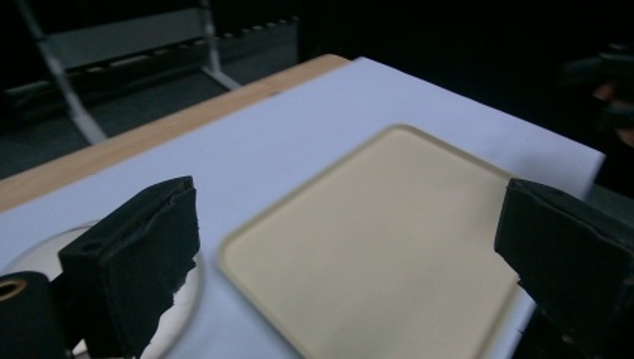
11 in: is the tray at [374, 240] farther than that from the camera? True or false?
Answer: True
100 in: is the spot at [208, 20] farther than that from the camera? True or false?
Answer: False
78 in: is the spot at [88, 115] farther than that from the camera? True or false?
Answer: False
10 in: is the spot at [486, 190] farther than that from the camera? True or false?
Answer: True
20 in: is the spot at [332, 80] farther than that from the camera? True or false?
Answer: True
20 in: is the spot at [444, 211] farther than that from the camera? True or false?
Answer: False
